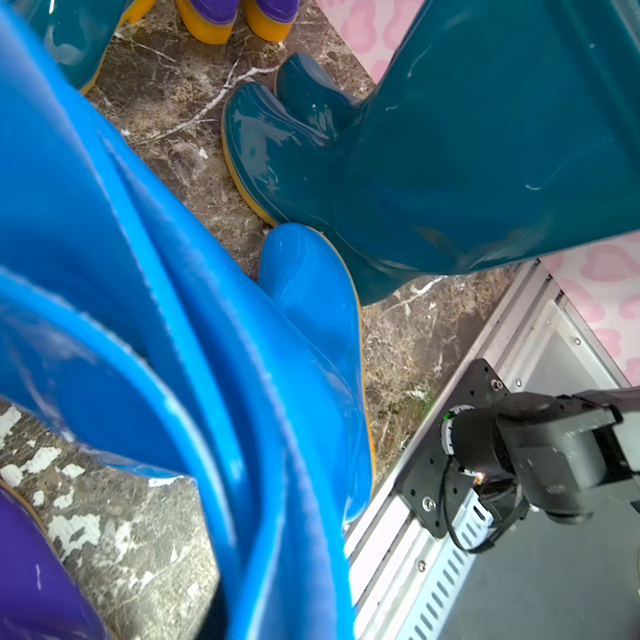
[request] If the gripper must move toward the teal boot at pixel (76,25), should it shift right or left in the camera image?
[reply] Left.
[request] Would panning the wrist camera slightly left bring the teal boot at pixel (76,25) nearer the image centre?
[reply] Yes.
